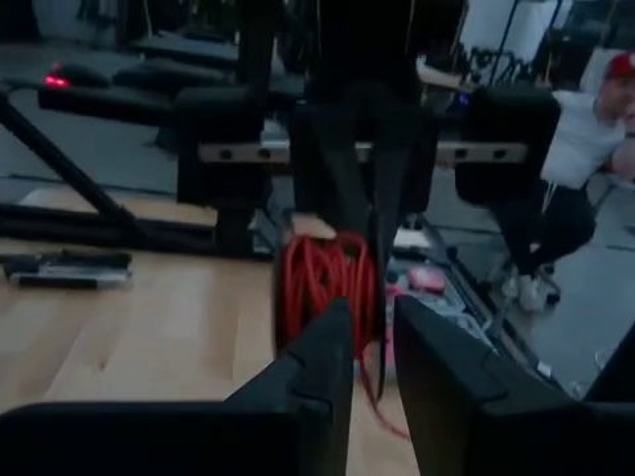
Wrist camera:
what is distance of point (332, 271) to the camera 0.141 meters
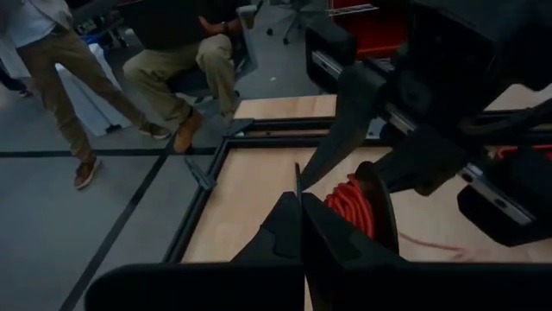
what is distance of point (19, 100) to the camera 3.103 meters
